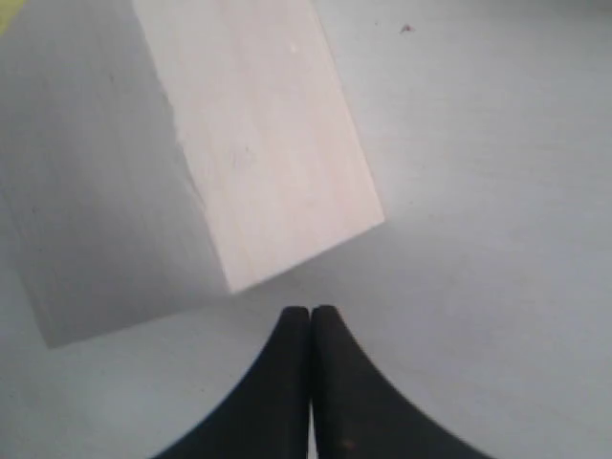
The distance from the camera to the surface at (16, 314) is 31.2 cm.
The depth of the surface at (168, 442) exceeds that of the surface at (474, 138) by 10.6 cm.
The surface at (553, 370) has a depth from the camera of 13.9 cm.
The surface at (485, 31) and the surface at (16, 314) are 32.1 cm apart.
Between the surface at (459, 365) and the surface at (553, 370), the distance is 2.7 cm.
The distance from the camera to the surface at (476, 129) is 14.0 cm.
Measured from the camera, the surface at (485, 31) is 13.5 cm away.
The real-world distance between the surface at (474, 138) and the surface at (168, 442) is approximately 21.4 cm.
